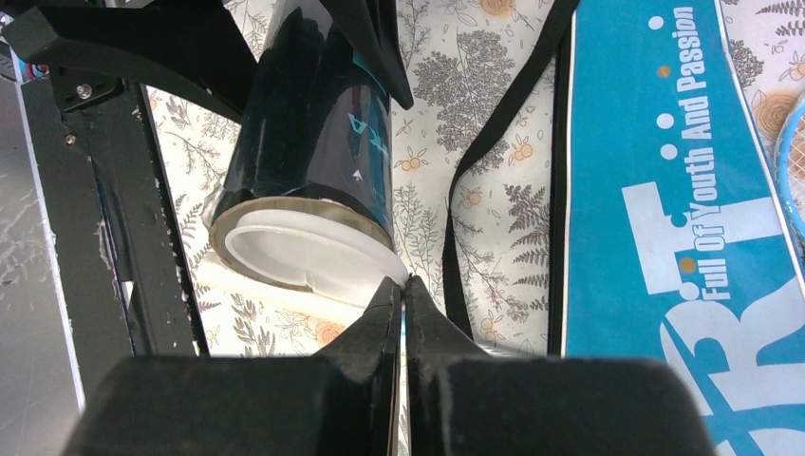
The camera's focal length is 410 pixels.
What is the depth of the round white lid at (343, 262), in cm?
13.3
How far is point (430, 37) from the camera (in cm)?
37.2
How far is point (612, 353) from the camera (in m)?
0.296
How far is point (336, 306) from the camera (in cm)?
33.8
